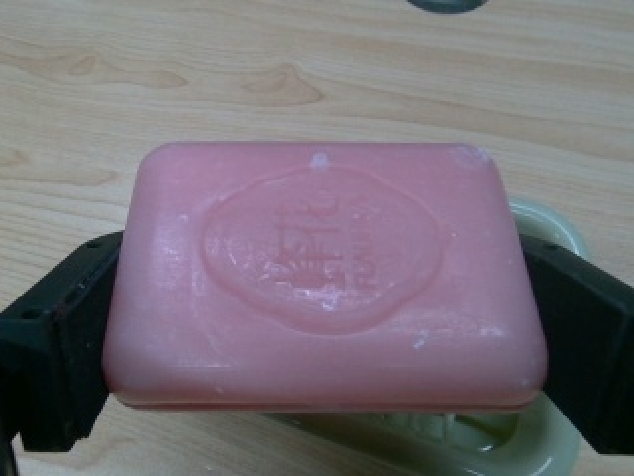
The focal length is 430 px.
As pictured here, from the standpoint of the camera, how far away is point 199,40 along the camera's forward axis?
0.22 metres

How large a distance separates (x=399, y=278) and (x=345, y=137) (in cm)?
12.7

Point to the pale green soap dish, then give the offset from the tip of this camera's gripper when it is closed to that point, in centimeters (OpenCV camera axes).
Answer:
[543,437], offset (6.0, 4.5, 0.4)

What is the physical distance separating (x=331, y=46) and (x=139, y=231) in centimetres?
16.9

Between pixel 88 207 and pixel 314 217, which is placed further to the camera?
pixel 88 207

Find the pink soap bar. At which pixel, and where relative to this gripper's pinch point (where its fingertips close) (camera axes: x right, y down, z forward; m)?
(325, 272), offset (0.003, -0.001, -0.039)

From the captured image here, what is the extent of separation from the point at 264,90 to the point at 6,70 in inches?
5.48

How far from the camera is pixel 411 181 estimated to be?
0.272ft

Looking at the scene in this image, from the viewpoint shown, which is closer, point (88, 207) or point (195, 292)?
point (195, 292)

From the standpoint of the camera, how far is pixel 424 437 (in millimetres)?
139

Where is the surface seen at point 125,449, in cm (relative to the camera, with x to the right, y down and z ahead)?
(-6.4, 7.0, 13.8)

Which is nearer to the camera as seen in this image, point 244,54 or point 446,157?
point 446,157

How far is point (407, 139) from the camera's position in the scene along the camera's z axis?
18.9 centimetres

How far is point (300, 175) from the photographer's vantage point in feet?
0.27

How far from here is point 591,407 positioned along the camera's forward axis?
7.3 cm

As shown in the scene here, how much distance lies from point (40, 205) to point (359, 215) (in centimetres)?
16.2

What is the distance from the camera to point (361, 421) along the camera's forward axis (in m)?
0.14

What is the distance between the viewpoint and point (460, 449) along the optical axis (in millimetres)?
136

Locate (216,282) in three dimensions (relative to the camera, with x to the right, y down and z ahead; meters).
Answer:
(-0.017, 0.008, 0.072)
